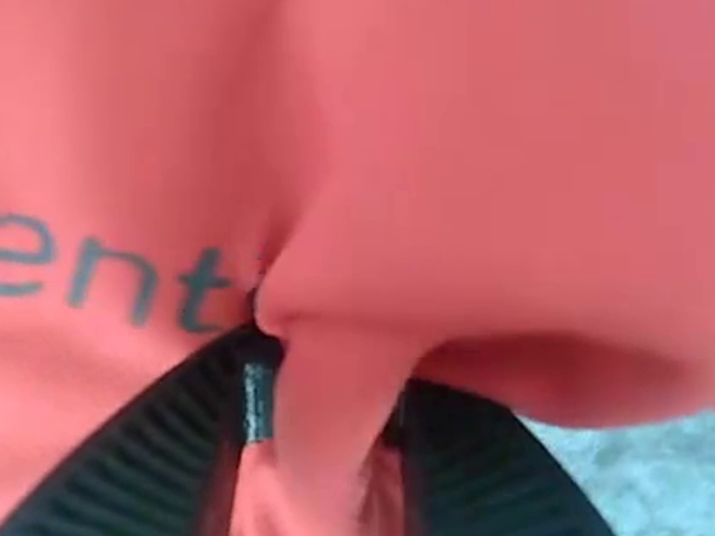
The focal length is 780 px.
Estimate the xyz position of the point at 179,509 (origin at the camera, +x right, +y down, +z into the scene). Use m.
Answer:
(-0.020, 0.028, 0.092)

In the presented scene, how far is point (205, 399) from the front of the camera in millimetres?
108

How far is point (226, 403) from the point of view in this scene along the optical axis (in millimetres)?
109

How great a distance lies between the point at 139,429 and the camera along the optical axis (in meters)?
0.101

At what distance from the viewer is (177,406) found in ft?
0.347

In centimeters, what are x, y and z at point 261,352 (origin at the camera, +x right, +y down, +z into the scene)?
(-1.5, 1.3, 12.0)

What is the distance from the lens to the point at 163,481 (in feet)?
0.313

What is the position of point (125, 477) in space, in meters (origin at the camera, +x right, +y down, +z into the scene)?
(-0.027, 0.025, 0.095)

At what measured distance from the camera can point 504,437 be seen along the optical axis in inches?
4.09

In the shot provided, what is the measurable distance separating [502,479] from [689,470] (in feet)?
0.156

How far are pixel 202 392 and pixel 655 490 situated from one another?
75 mm

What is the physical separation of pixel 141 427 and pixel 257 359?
2.2cm

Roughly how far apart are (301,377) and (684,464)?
6.3 cm

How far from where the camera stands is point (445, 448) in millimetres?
102

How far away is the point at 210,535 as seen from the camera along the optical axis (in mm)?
95

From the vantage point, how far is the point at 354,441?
0.385ft
